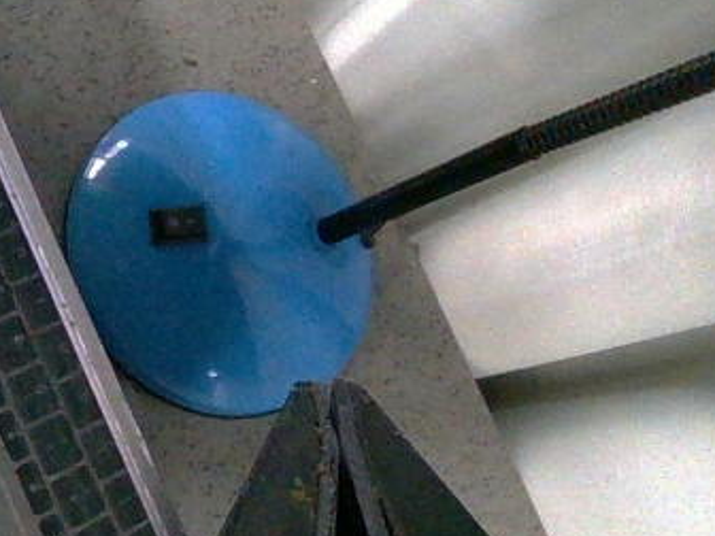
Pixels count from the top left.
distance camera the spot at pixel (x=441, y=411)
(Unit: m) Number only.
0.406
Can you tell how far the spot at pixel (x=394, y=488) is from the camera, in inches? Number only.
3.2
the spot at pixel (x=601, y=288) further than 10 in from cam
yes
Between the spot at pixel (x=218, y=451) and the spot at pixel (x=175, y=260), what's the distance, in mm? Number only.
77
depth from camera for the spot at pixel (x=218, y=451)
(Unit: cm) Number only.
33.2
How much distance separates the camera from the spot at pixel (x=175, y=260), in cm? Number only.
32.2
